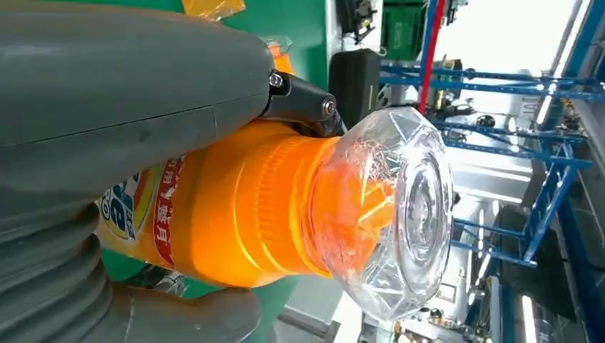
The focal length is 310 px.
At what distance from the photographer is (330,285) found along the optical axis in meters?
1.49

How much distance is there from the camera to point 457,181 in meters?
3.96

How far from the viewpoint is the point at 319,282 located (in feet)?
4.91

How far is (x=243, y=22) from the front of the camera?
47.9 centimetres

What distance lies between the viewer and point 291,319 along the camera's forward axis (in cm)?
132.8

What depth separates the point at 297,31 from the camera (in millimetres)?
616

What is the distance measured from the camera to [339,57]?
771mm

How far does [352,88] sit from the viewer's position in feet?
2.51
